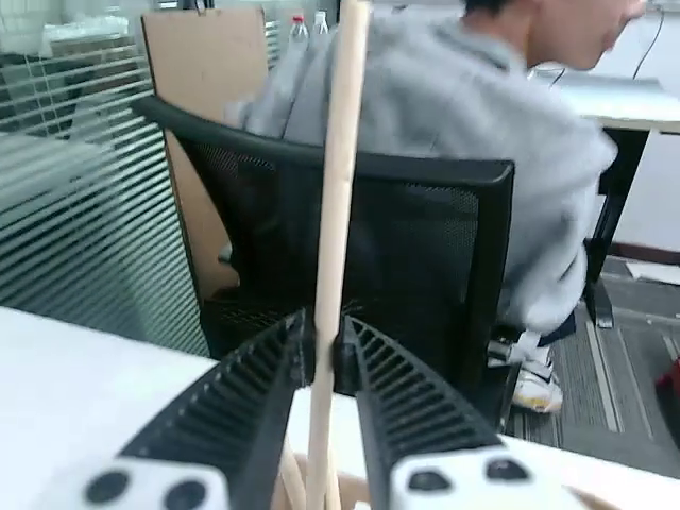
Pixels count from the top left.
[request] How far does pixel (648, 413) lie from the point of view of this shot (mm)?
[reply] 1446 mm.
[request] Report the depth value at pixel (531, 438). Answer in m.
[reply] 1.375 m.
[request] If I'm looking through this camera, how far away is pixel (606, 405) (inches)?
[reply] 58.1 in.
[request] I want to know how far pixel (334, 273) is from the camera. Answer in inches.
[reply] 5.1 in.
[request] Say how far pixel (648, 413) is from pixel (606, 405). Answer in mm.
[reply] 119 mm.
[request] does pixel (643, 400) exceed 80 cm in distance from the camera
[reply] Yep.
